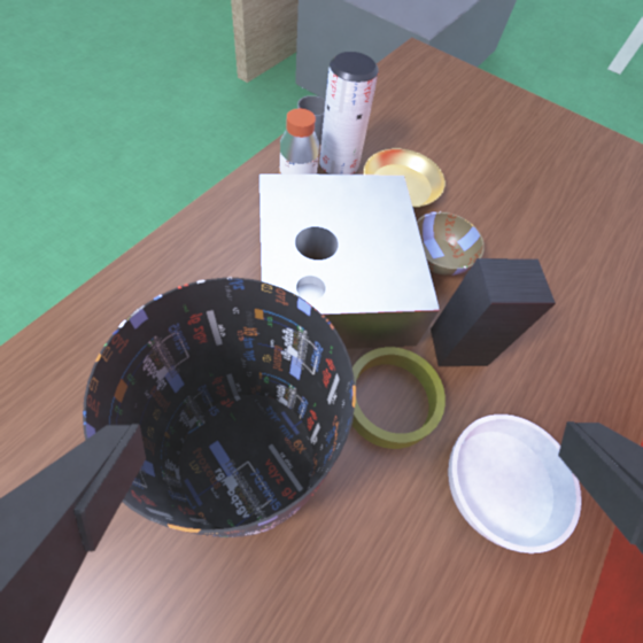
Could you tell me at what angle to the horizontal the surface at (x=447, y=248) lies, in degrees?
About 2°
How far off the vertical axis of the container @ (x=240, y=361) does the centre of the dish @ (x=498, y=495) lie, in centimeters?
About 23 cm
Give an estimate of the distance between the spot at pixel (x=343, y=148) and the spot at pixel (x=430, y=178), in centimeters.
About 13 cm
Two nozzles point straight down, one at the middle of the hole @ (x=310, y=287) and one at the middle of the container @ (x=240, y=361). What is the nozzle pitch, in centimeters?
About 14 cm
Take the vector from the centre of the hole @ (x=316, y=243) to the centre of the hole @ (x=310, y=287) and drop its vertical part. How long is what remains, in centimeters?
About 5 cm
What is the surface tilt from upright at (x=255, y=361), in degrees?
About 3°
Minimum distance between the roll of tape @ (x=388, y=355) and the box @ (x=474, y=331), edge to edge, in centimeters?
About 2 cm
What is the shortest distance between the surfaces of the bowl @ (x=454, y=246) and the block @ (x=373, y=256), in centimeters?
About 1 cm
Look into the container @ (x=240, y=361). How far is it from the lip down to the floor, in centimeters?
About 17 cm
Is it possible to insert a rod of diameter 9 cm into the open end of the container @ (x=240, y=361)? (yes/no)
Yes
